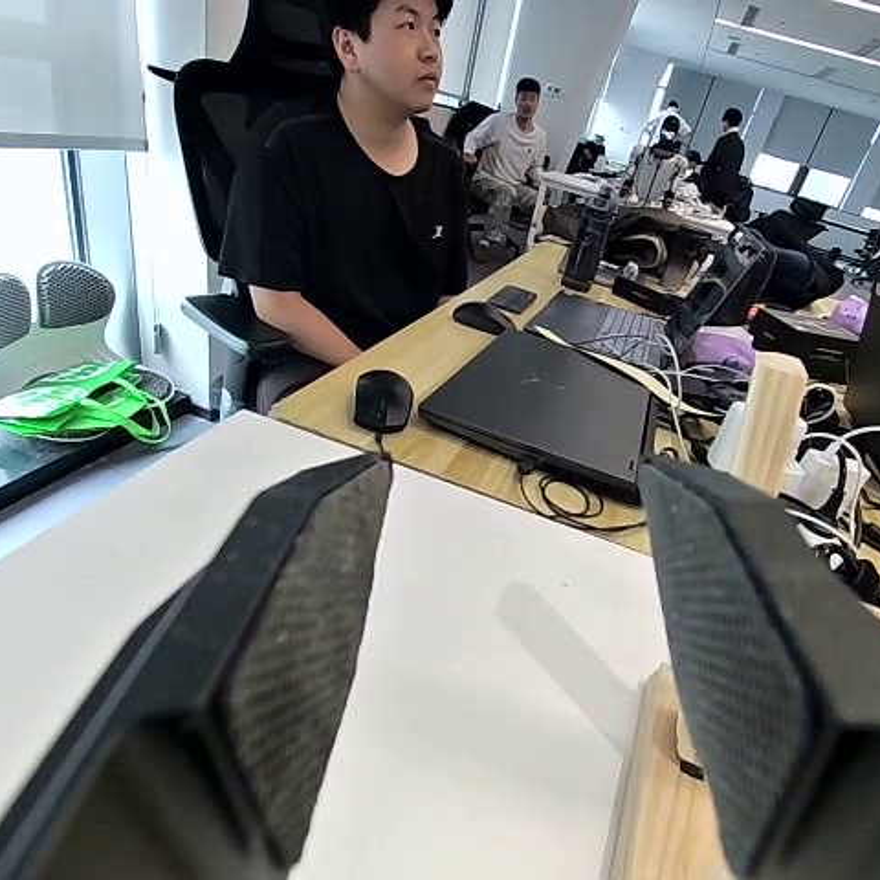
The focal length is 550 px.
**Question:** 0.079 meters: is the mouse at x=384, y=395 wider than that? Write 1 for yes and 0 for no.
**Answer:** 0

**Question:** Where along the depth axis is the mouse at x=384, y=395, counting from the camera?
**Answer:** The mouse at x=384, y=395 lies at roughly 0.563 meters from the camera.

